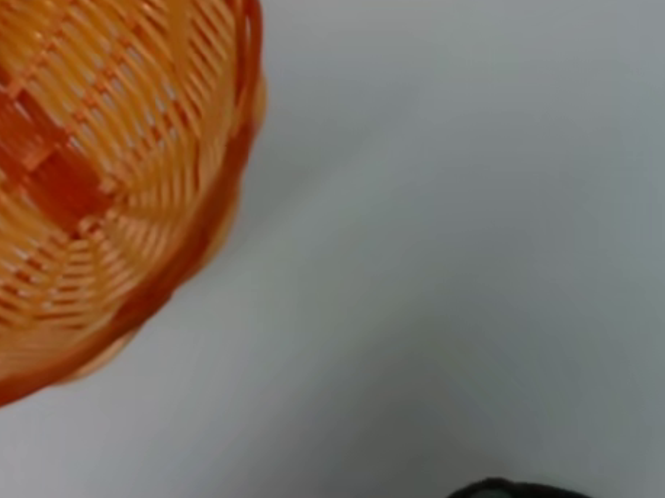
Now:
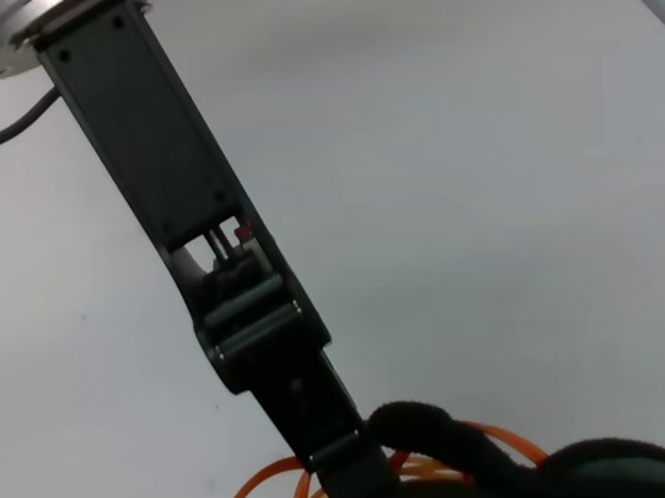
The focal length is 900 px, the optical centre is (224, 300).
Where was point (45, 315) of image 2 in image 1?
out of view
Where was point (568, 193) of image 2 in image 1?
out of view
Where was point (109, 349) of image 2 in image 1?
out of view
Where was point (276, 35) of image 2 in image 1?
out of view
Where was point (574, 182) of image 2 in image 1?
out of view
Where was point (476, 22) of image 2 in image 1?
out of view
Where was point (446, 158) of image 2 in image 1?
out of view
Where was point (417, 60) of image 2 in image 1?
out of view
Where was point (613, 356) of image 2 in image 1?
out of view
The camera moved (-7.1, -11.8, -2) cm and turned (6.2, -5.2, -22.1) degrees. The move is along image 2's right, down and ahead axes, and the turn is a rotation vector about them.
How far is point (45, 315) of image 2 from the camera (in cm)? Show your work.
In image 1: out of view, so can't triangulate
Depth by eye ≈ 39.2 cm
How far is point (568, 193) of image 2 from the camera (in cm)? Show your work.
In image 1: out of view, so can't triangulate
Depth by eye ≈ 39.7 cm
